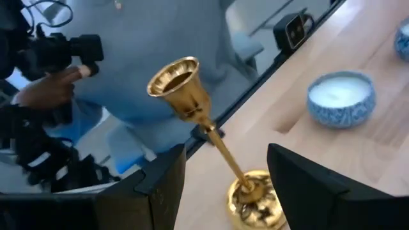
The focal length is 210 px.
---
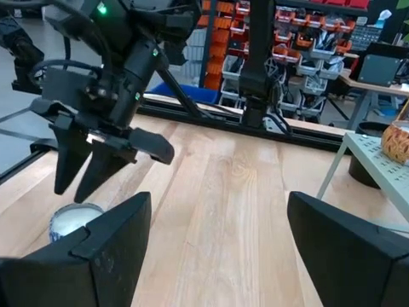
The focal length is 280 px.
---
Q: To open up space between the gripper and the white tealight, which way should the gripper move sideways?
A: Right
